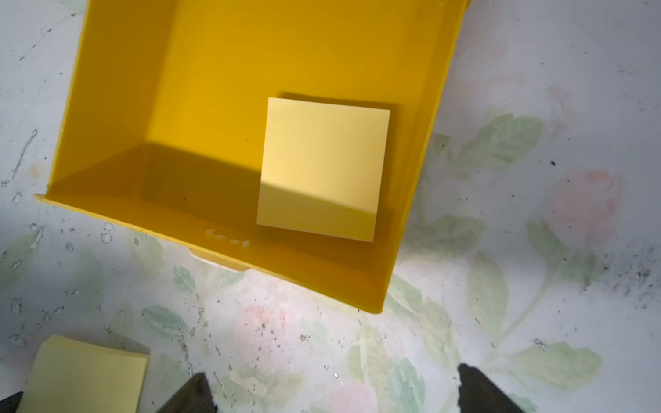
nearer the camera, the spot at 64,140 or the spot at 254,296: The spot at 64,140.
distance between the spot at 344,113 and the spot at 254,296: 13.1 cm.
the spot at 395,114 camera distance: 19.7 cm.
